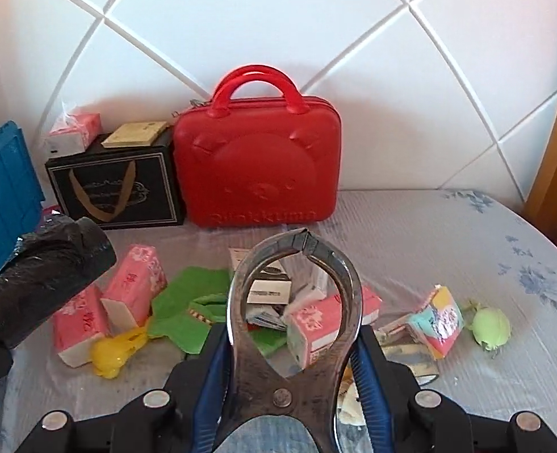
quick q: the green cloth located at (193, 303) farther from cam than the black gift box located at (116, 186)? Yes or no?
no
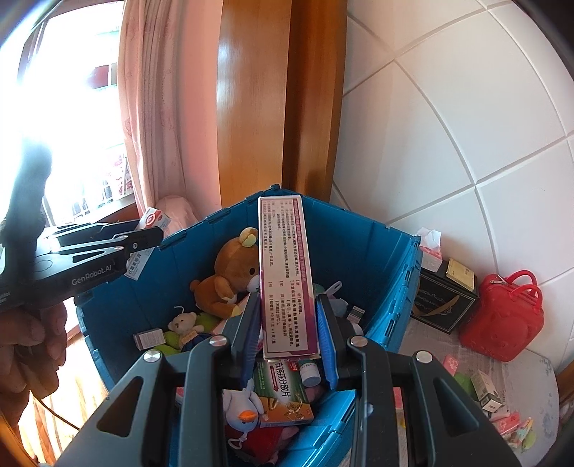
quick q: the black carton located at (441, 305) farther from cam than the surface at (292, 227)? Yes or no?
yes
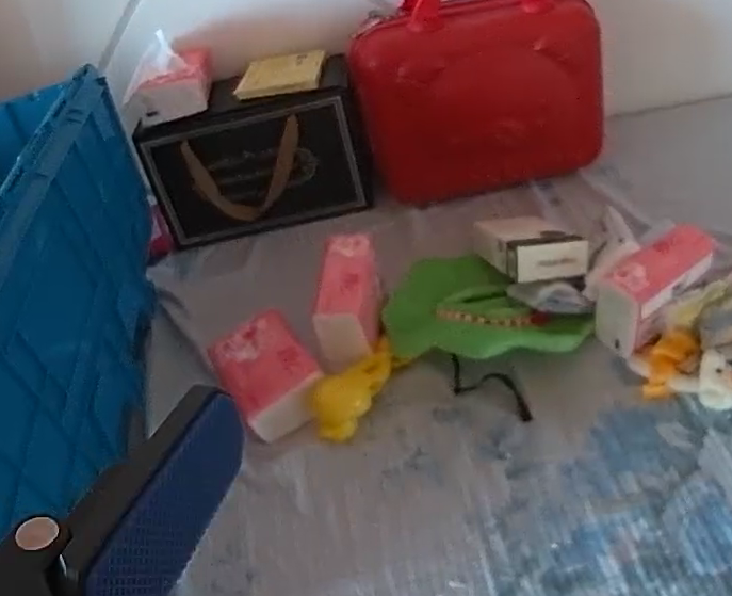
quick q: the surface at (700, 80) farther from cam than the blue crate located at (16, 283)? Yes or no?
yes
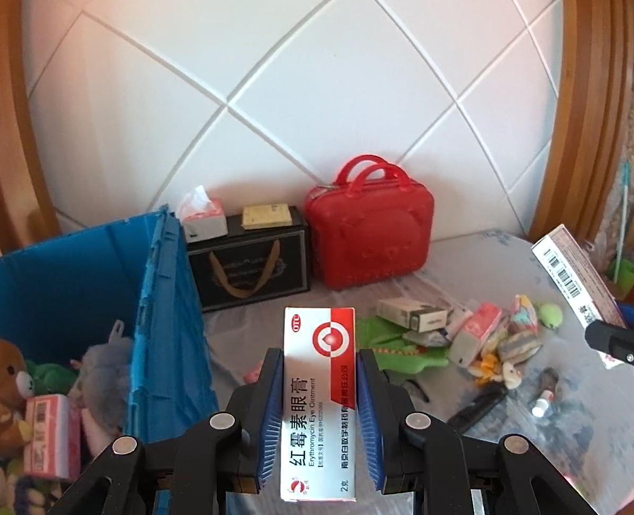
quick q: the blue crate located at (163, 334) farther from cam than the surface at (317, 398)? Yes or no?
yes
